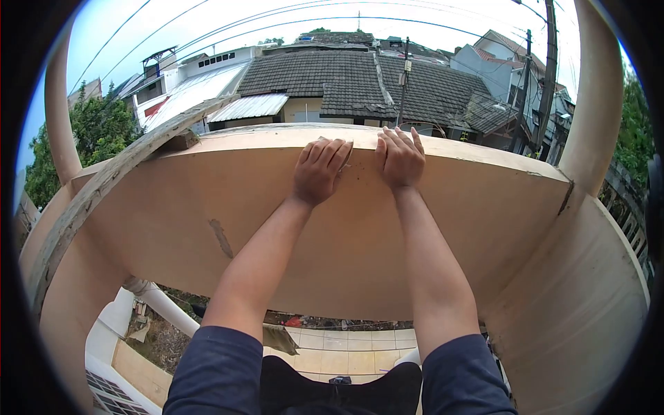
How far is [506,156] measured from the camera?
18.22 inches

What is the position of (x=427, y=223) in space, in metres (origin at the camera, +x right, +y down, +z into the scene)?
(0.153, 0.026, 0.345)

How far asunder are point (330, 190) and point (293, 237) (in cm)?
12.2

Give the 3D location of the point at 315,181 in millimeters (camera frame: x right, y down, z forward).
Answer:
(-46, -51, 412)

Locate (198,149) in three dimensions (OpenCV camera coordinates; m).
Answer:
(-0.365, -0.154, 0.449)

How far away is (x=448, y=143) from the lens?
49.4 centimetres

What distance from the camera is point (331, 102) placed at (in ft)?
28.119

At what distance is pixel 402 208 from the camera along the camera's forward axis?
0.392m

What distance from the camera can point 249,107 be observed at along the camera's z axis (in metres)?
8.398

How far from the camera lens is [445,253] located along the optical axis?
29.6cm

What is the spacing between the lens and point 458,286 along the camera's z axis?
248 millimetres

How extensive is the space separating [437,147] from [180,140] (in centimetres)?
68.0

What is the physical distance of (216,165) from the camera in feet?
1.511

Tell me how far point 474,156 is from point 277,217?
47.6 centimetres

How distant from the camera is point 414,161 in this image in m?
0.402
